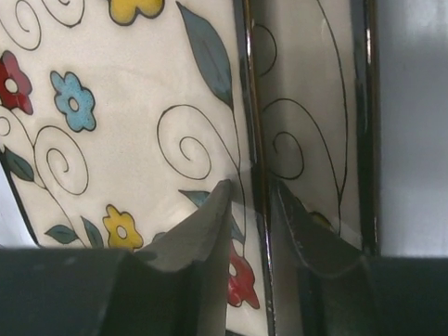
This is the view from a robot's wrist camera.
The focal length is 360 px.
Q: The square flowered plate at (103, 38), relative to the gripper: left side or right side? Answer in a sentence.
A: Horizontally, the square flowered plate at (103, 38) is offset from the gripper to the left.
Q: What's the along-axis gap between the gripper tips and the square flowered plate at (103, 38)? Answer in a sentence.
A: The forward distance from the fingertips along the gripper's pointing direction to the square flowered plate at (103, 38) is 5.9 cm.
